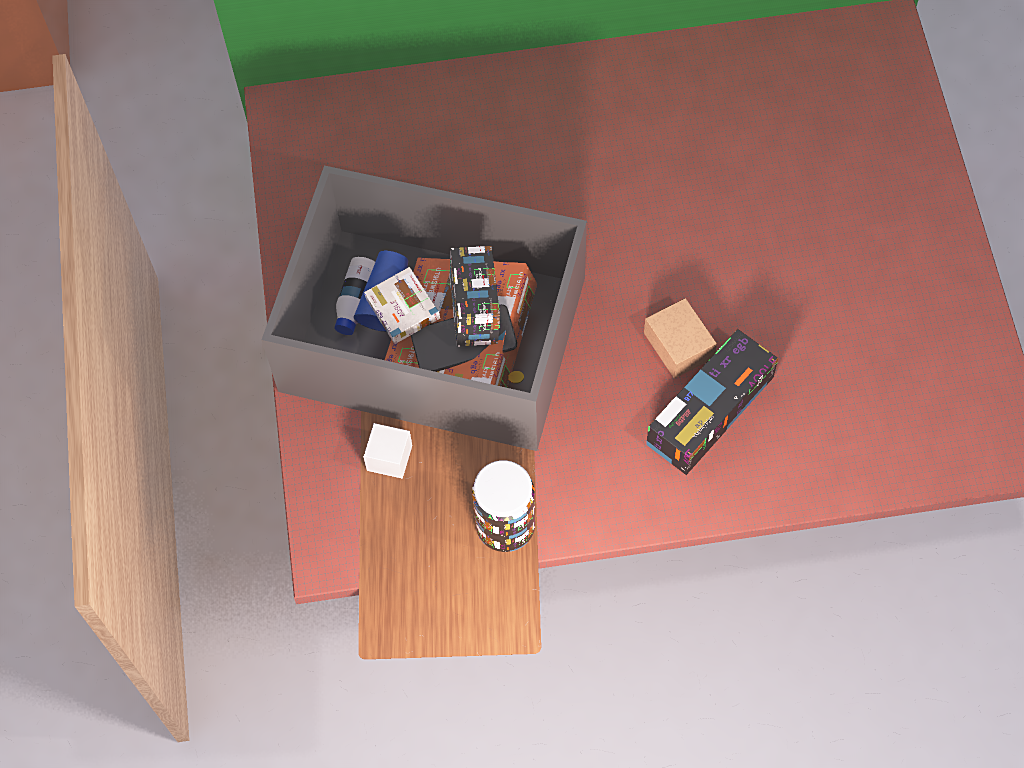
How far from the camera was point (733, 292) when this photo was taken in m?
2.693

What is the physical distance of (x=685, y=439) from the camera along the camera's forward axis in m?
2.514

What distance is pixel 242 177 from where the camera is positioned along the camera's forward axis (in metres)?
3.515

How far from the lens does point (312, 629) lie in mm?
3100

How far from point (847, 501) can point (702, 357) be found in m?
0.300

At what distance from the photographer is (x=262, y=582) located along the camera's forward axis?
10.302ft

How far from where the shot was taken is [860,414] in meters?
2.598

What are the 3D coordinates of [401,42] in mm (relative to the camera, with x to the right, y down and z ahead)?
(-178, -551, 2836)

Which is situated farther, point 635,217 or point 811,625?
point 811,625

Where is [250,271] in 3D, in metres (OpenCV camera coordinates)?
(-0.509, -0.219, 3.420)

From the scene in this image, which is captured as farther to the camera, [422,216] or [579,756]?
[579,756]

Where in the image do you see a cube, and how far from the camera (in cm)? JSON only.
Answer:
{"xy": [388, 450], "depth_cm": 253.0}

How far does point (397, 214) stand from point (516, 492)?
0.514 meters

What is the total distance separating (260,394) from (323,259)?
2.239 feet

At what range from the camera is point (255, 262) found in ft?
11.250

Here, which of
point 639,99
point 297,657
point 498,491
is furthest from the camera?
point 297,657

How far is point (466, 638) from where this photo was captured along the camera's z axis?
2461 mm

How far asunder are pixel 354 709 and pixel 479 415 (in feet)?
2.501
